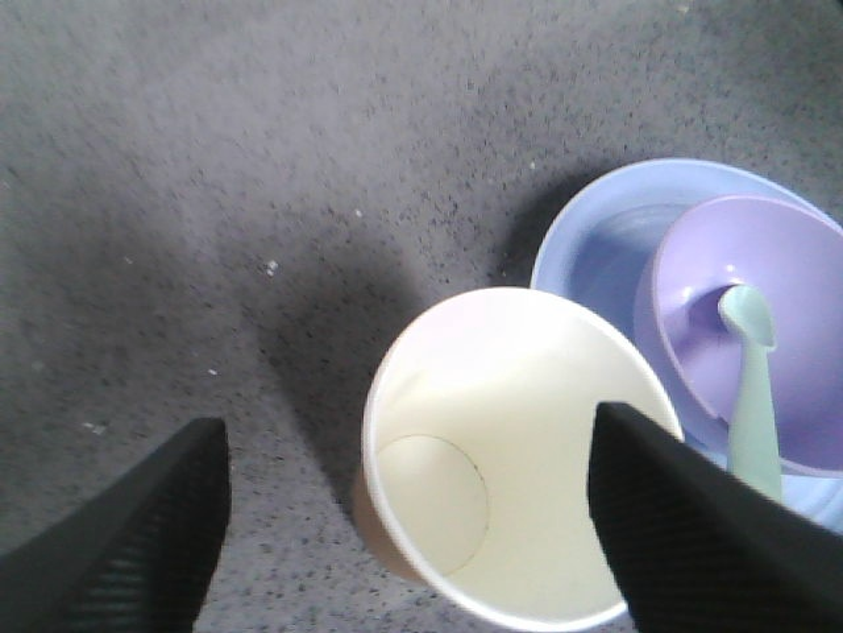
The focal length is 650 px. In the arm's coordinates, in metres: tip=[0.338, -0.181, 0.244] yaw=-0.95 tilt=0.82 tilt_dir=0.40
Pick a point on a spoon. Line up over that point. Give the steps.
Spoon: pixel (742, 306)
Going straight down, the gripper lands at: (364, 480)
Offset right in the image ≈ 0.219 m
Offset up in the image ≈ 0.109 m
Image right, in the arm's axes = (cos(yaw), sin(yaw)) = (cos(-0.95), sin(-0.95)) = (0.582, -0.813)
Image up, in the arm's axes = (-sin(yaw), cos(yaw)) = (0.813, 0.582)
Move = offset right × image right + offset up × image up = 0.219 × (0.582, -0.813) + 0.109 × (0.813, 0.582) = (0.216, -0.115) m
Target = tip + move = (0.338, -0.181) + (0.216, -0.115) = (0.554, -0.296) m
Distance to move = √(0.216² + (-0.115)²) = 0.245 m
Lined up already (within 0.02 m)? 0.245 ≥ 0.02, so no
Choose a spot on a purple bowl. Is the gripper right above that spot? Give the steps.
Purple bowl: pixel (771, 244)
Going straight down, the gripper lands at: (364, 480)
Offset right in the image ≈ 0.221 m
Offset up in the image ≈ 0.132 m
Image right, in the arm's axes = (cos(yaw), sin(yaw)) = (cos(-0.95), sin(-0.95)) = (0.582, -0.813)
Image up, in the arm's axes = (-sin(yaw), cos(yaw)) = (0.813, 0.582)
Move = offset right × image right + offset up × image up = 0.221 × (0.582, -0.813) + 0.132 × (0.813, 0.582) = (0.236, -0.103) m
Target = tip + move = (0.338, -0.181) + (0.236, -0.103) = (0.574, -0.284) m
Distance to move = √(0.236² + (-0.103)²) = 0.257 m
Lined up (within 0.02 m)? 0.257 ≥ 0.02, so no
